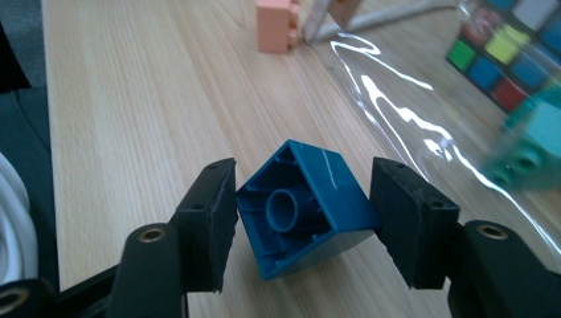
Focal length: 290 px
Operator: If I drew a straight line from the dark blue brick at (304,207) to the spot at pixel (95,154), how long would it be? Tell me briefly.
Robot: Roughly 12.1 cm.
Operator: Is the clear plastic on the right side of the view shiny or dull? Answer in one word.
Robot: Shiny
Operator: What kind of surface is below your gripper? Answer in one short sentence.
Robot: It is a light wood-grain tabletop.
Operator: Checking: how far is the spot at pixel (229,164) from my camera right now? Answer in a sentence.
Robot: It's 9.3 cm away.
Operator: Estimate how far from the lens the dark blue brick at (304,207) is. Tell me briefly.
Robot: 8.0 cm, roughly.
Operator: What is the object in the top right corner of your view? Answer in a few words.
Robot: A puzzle cube with coloured squares
